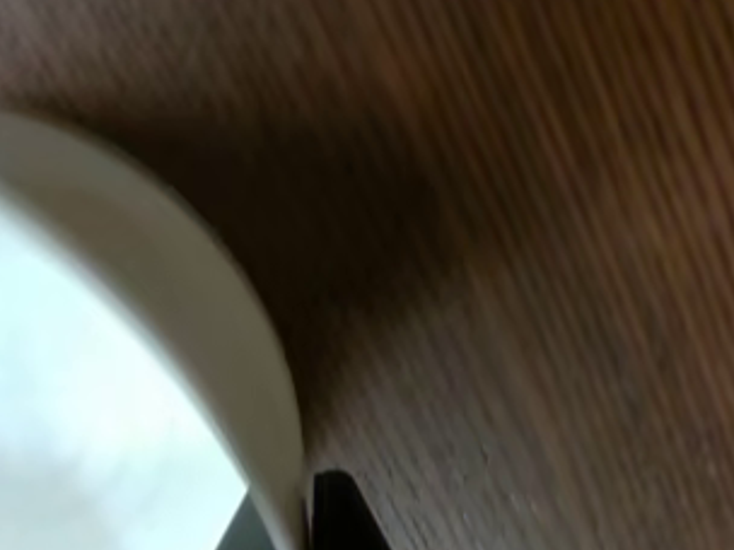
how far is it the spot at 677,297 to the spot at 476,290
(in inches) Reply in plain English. 1.0 in
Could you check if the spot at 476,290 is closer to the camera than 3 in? No.
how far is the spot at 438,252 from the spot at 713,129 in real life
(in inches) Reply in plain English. Around 1.5 in.
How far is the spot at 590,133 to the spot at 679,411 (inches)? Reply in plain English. My estimate is 1.6 in.
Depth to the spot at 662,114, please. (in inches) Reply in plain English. 3.9 in from the camera.
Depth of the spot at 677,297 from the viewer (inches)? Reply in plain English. The spot at 677,297 sits about 4.2 in away.
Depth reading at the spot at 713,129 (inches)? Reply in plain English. About 3.9 in from the camera.
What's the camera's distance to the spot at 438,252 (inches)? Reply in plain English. Roughly 4.3 in.
